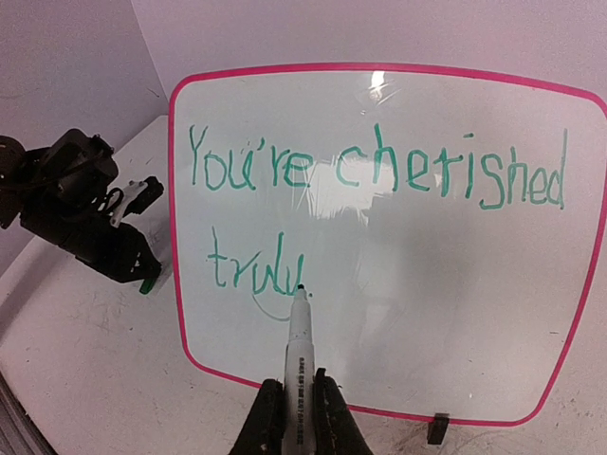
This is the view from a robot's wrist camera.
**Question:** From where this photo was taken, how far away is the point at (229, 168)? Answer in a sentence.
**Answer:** Relative to the camera, the point at (229, 168) sits at a depth of 245 millimetres.

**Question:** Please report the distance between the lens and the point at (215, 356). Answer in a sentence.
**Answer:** The camera sees the point at (215, 356) at a depth of 298 millimetres.

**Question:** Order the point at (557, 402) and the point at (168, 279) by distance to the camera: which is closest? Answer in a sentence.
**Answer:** Of the point at (557, 402) and the point at (168, 279), the one in front from the camera's view is the point at (557, 402).

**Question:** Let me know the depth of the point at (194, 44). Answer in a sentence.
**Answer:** The range from the camera to the point at (194, 44) is 678 millimetres.

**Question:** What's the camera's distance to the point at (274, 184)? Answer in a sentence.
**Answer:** The point at (274, 184) sits 236 millimetres from the camera.

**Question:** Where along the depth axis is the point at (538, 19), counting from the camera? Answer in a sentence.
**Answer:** The depth of the point at (538, 19) is 328 millimetres.

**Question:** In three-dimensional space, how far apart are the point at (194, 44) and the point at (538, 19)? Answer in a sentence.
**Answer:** Between the point at (194, 44) and the point at (538, 19), the distance is 714 millimetres.

